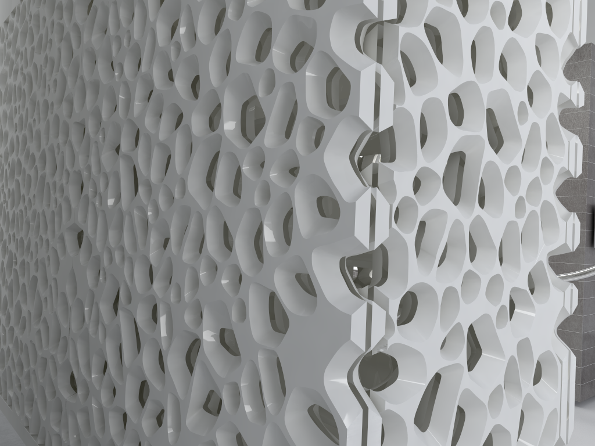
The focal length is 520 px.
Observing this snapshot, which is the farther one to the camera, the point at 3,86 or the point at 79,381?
the point at 3,86

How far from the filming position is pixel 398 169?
4.22 ft

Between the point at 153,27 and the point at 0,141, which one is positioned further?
the point at 0,141

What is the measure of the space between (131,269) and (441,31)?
1.53 meters

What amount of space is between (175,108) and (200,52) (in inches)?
10.4

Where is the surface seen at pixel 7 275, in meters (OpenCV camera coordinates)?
(-2.19, 0.40, 3.90)

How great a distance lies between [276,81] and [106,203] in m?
1.29

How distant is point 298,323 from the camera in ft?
4.30

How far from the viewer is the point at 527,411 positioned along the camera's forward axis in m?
1.81

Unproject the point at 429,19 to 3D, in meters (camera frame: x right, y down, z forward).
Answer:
(0.36, -0.56, 1.41)

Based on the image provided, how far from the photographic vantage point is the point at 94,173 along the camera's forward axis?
2.52 meters

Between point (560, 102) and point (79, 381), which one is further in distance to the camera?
point (79, 381)

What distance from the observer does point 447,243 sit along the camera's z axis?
1496mm

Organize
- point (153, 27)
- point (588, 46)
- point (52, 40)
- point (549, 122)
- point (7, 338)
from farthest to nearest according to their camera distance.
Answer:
point (588, 46) > point (7, 338) > point (52, 40) > point (153, 27) > point (549, 122)

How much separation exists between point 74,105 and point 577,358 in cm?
398

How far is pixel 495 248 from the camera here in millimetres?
1581

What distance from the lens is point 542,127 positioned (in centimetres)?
177

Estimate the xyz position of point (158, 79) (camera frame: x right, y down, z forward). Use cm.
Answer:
(-55, -57, 204)

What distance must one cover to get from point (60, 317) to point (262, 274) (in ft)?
6.26

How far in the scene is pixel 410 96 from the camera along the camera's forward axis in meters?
1.30

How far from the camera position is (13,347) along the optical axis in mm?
3667

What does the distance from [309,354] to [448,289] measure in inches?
17.9

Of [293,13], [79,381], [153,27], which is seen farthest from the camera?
[79,381]
